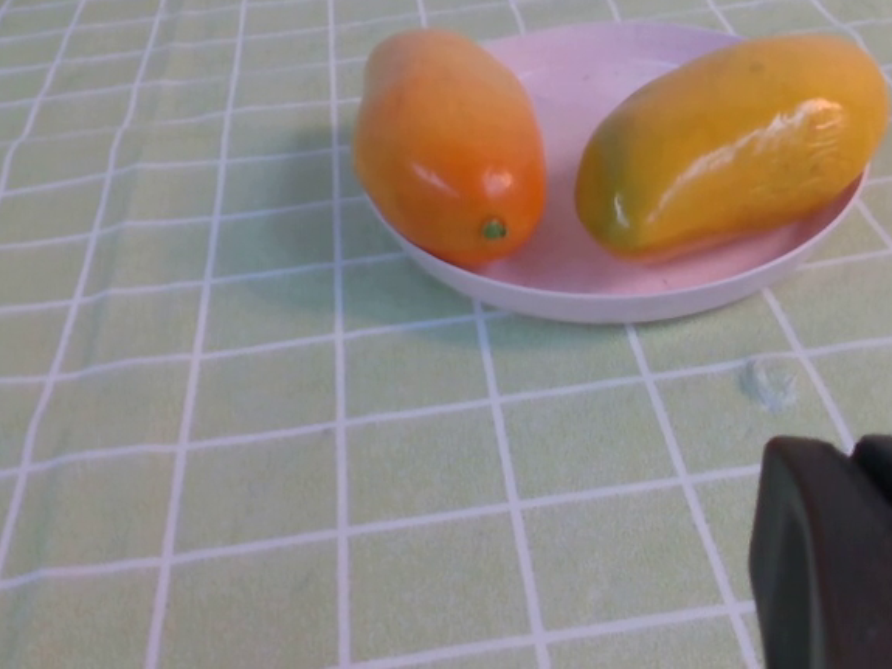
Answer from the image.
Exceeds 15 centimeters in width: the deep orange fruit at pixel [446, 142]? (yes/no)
No.
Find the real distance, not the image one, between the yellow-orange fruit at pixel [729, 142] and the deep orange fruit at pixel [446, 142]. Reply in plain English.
I get 9 centimeters.
